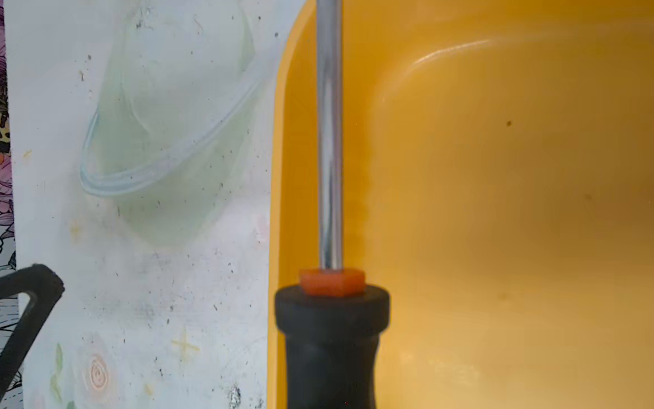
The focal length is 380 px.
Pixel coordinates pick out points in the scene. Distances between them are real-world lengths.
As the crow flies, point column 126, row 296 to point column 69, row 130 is 17.8 centimetres.
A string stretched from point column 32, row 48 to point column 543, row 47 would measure 51.0 centimetres.
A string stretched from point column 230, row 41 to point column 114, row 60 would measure 14.3 centimetres.
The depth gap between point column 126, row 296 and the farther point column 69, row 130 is 6.1 centimetres.
